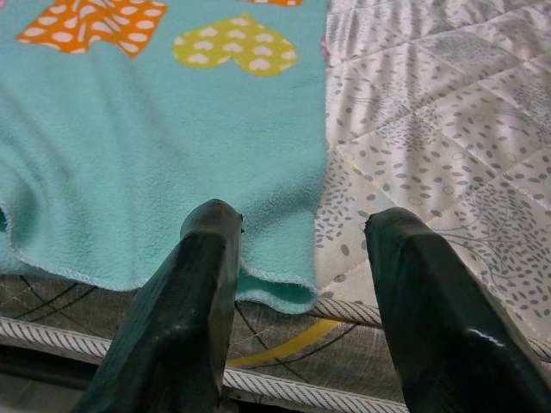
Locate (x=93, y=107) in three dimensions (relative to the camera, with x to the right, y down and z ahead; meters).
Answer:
(-0.148, -0.078, 0.282)

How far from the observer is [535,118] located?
338 mm

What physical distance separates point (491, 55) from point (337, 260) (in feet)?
1.130

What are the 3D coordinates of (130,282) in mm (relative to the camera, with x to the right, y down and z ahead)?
(-83, 45, 198)

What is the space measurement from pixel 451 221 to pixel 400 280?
0.667ft

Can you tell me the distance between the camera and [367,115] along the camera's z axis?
1.052 ft

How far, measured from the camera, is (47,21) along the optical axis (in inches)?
14.26

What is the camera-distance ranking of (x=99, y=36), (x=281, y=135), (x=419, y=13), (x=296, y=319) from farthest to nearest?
(x=419, y=13) → (x=99, y=36) → (x=281, y=135) → (x=296, y=319)

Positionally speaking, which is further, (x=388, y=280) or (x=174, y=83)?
(x=174, y=83)

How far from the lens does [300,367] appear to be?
22.2 centimetres

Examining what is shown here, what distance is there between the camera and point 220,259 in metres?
0.071

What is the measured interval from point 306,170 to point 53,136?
0.189 meters

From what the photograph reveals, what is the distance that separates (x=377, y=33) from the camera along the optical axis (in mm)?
415

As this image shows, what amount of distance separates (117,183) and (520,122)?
357 mm

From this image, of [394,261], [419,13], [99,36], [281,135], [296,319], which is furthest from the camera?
[419,13]

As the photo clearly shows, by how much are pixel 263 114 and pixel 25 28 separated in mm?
264

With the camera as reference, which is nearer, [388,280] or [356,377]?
[388,280]

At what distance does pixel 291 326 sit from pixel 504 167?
0.226 m

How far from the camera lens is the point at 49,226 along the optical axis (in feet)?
0.702

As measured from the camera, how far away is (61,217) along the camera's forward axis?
21.8 cm

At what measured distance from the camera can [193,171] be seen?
24.9 cm

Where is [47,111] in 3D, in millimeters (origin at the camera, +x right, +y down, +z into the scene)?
(-181, -73, 275)

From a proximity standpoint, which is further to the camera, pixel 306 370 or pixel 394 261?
pixel 306 370
